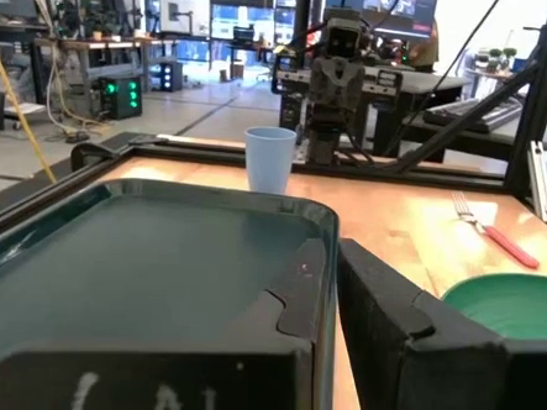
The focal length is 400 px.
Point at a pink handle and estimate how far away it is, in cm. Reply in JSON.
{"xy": [522, 256], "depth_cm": 50.9}
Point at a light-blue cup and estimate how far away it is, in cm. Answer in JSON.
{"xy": [269, 140], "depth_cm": 58.1}
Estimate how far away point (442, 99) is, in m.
1.16
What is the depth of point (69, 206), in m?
0.51
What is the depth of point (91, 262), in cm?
42.4
